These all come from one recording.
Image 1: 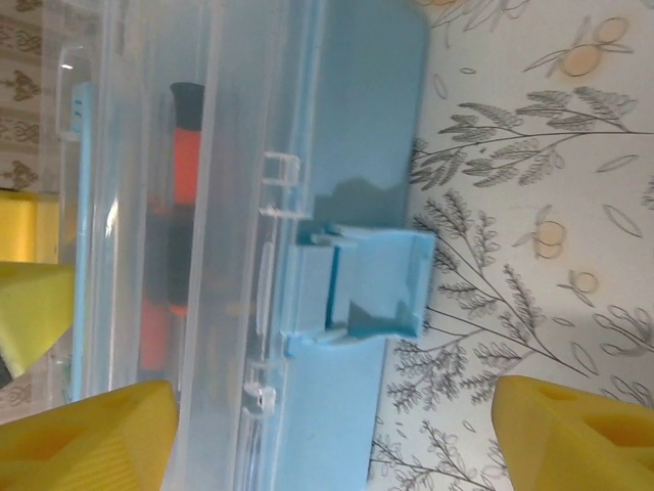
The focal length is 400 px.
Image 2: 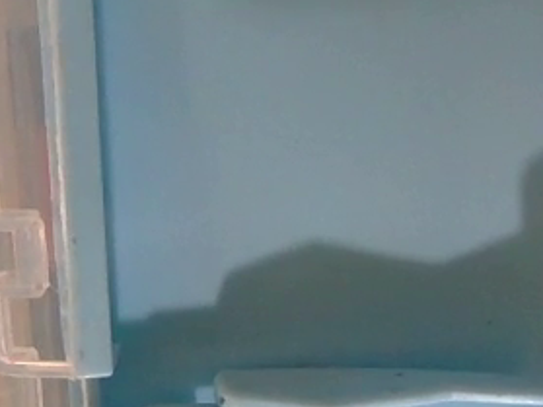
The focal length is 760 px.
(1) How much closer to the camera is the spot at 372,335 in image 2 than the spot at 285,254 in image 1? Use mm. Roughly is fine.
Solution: 52 millimeters
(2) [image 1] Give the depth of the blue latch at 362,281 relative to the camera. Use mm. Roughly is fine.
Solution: 161 millimeters
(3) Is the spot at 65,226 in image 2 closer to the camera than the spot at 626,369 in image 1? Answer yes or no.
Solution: Yes
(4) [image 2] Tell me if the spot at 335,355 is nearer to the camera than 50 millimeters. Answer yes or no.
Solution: No
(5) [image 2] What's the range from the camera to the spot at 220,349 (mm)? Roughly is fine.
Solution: 91 millimeters
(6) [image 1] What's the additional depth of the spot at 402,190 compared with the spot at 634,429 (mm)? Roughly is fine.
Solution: 114 millimeters
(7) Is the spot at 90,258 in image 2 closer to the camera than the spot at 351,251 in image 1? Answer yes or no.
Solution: Yes
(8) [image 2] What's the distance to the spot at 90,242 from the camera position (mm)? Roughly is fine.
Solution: 86 millimeters
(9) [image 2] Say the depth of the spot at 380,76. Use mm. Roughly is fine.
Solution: 85 millimeters
